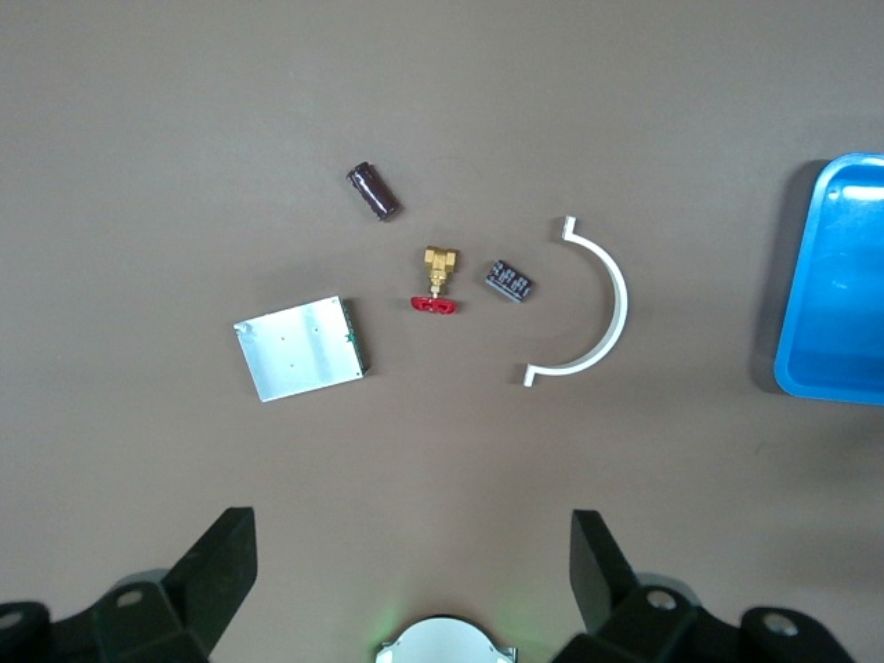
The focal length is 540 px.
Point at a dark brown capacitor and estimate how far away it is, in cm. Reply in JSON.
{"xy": [363, 176], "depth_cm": 58.5}
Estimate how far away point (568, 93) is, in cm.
57.6
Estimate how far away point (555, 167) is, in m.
0.593
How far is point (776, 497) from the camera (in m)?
0.658
